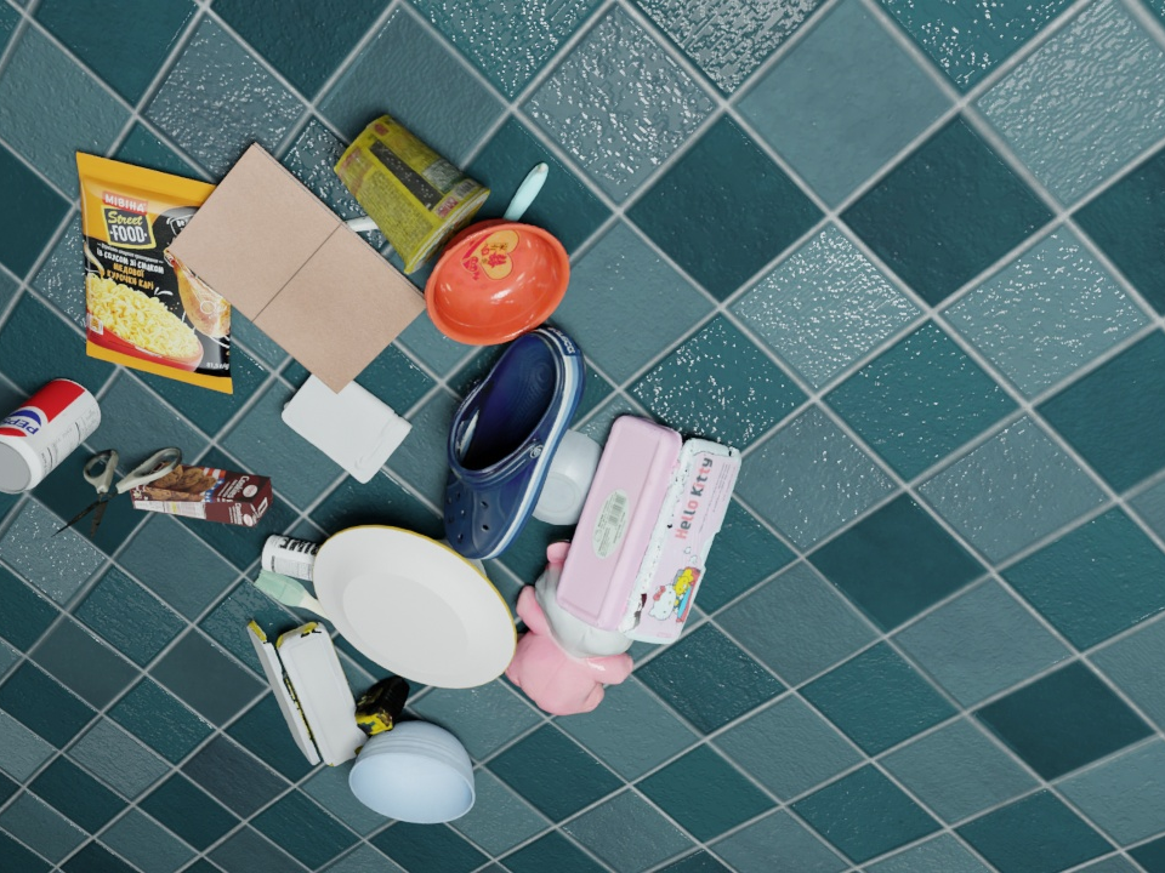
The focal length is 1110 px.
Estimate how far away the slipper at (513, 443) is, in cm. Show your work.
Edge pixels: (549, 325), (457, 552)
Physical span across the line of sight ~ 22.9 cm
Span in pixels = sqrt((549 - 457)**2 + (552 - 325)**2) = 245 px
Depth = focal length * physical span / span in pixels = 1110 * 22.9 / 245 = 103.8 cm
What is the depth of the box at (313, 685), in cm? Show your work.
Edge pixels: (287, 631), (342, 763)
Physical span across the line of sight ~ 17.4 cm
Span in pixels = sqrt((342 - 287)**2 + (763 - 631)**2) = 143 px
Depth = focal length * physical span / span in pixels = 1110 * 17.4 / 143 = 135.1 cm
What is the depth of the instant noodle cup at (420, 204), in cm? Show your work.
Edge pixels: (360, 132), (457, 230)
Physical span across the line of sight ~ 11.7 cm
Span in pixels = sqrt((457 - 360)**2 + (230 - 132)**2) = 138 px
Depth = focal length * physical span / span in pixels = 1110 * 11.7 / 138 = 94.1 cm
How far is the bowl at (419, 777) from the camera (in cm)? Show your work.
Edge pixels: (348, 777), (474, 777)
Physical span across the line of sight ~ 15.0 cm
Span in pixels = 474 - 348 = 126 px
Depth = focal length * physical span / span in pixels = 1110 * 15.0 / 126 = 132.1 cm
